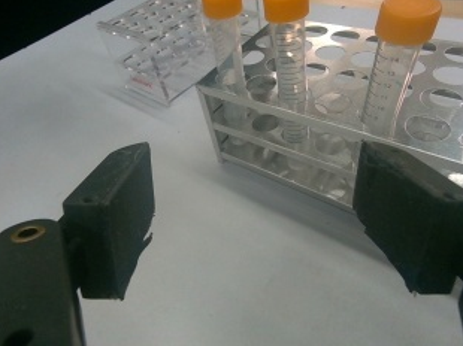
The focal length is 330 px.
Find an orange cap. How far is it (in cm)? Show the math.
Position in the image: (409, 9)
Endpoints: (382, 9), (436, 27)
Span in the image = sqrt((436 - 382)**2 + (27 - 9)**2) = 57 px
Real span ~ 2.0 cm
Distance = focal length * real span / span in the image = 330 * 2.0 / 57 = 11.6 cm
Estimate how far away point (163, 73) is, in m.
0.30
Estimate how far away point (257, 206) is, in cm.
22.7
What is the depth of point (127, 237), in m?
0.08
